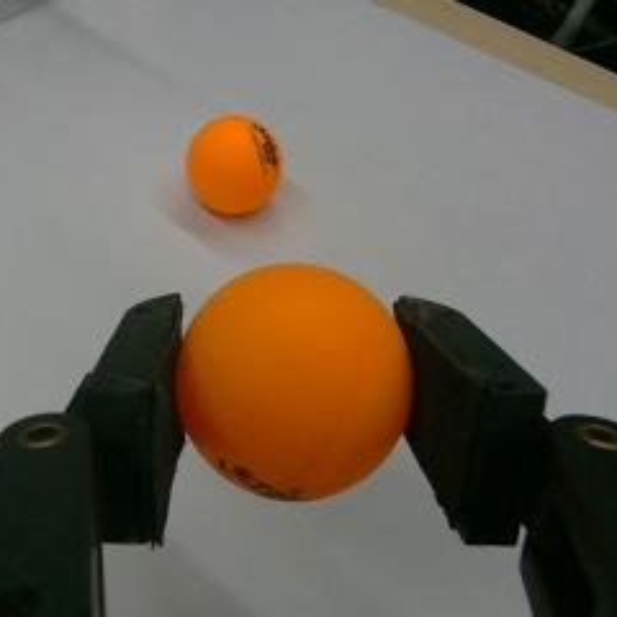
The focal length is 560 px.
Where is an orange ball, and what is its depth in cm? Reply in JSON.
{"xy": [294, 381], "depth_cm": 7.5}
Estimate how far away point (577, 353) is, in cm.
21.8
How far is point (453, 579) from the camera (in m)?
0.165
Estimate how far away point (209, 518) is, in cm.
16.9
